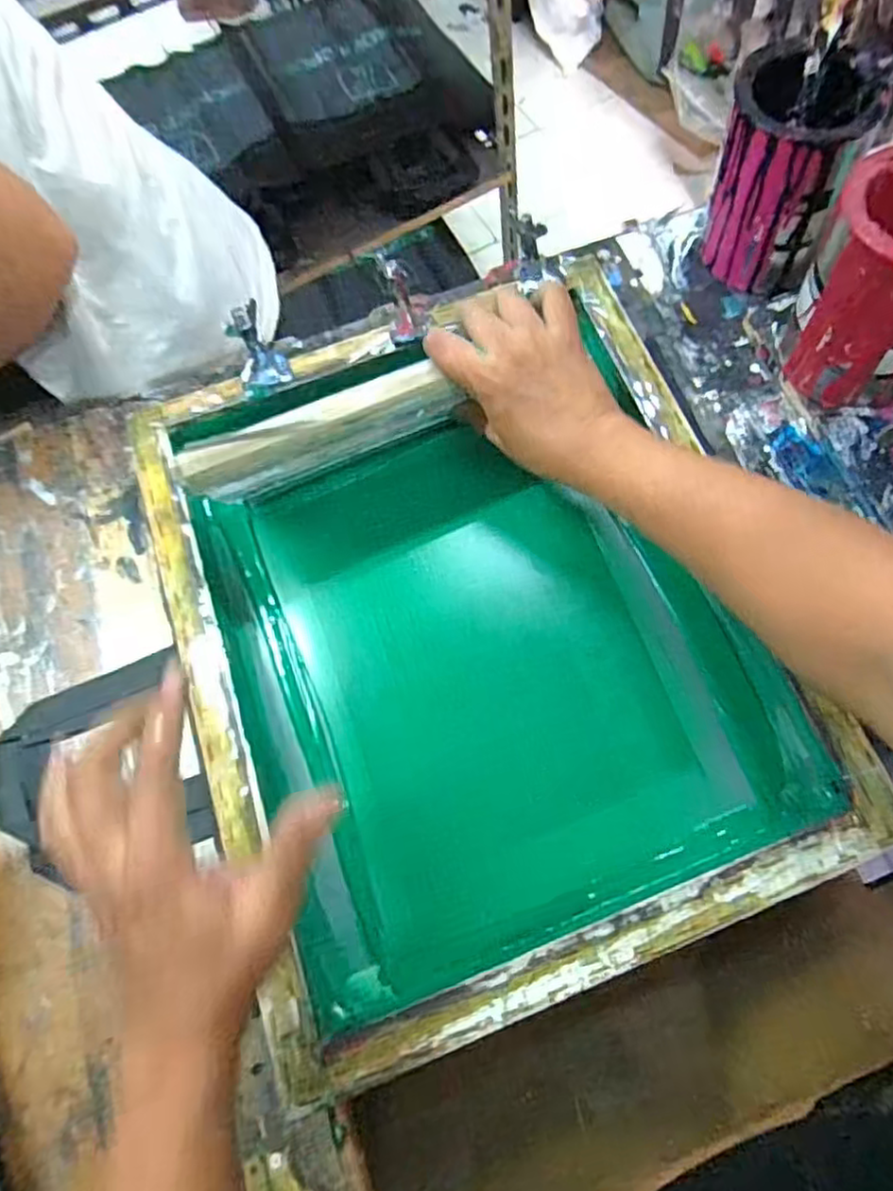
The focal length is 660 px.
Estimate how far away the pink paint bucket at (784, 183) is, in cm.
54.3
